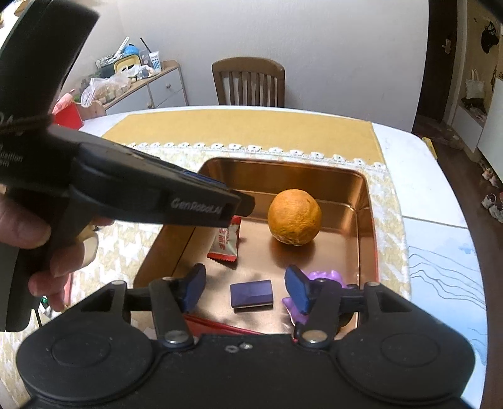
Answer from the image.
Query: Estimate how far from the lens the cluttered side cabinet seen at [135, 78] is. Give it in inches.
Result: 36.7 in
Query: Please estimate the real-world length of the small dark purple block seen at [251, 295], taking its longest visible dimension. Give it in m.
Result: 0.036 m
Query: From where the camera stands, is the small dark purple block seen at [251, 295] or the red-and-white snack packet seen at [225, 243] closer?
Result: The small dark purple block
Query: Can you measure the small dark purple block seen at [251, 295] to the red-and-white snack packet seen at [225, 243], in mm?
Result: 61 mm
